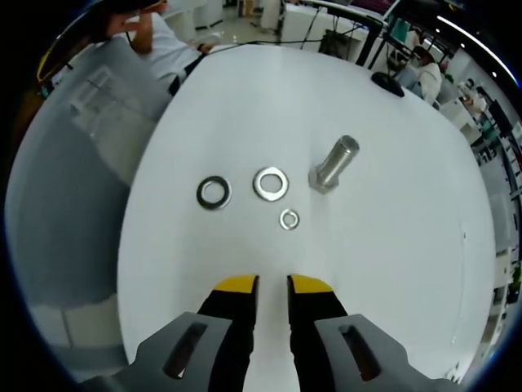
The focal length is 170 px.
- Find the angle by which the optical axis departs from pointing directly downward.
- 22 degrees
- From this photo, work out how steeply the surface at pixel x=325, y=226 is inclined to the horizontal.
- 0 degrees
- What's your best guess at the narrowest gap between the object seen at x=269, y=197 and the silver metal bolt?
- 0.022 m
